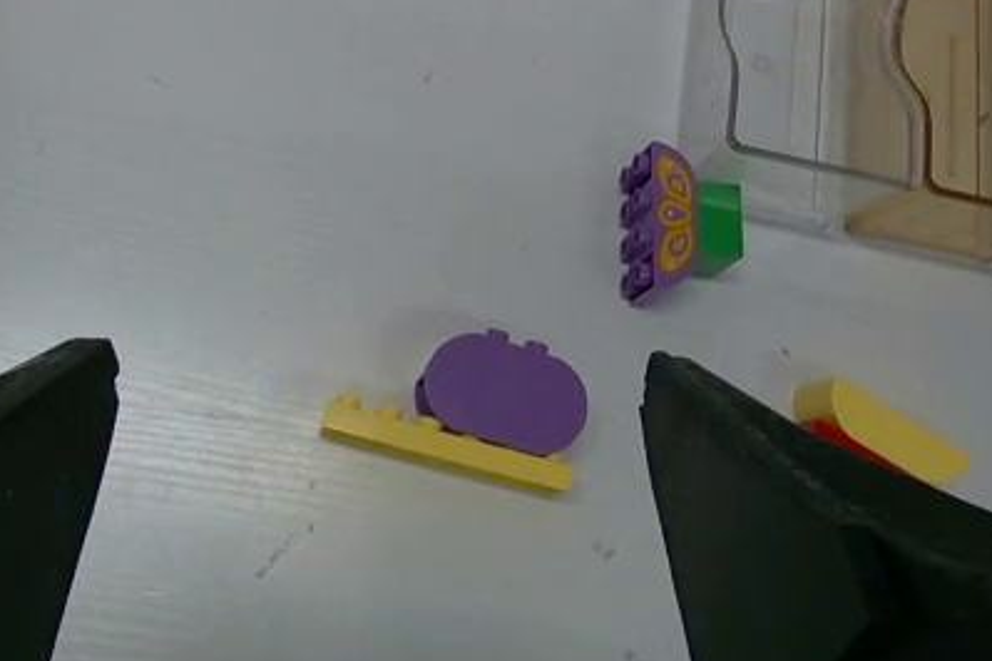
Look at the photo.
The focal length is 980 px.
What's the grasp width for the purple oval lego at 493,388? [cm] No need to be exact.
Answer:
4 centimeters
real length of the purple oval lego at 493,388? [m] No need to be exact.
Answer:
0.06 meters
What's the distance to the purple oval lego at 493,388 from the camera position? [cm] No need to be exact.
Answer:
37 centimeters
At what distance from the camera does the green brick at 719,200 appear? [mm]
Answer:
399 millimeters
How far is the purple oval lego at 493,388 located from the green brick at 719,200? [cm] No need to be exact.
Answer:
12 centimeters
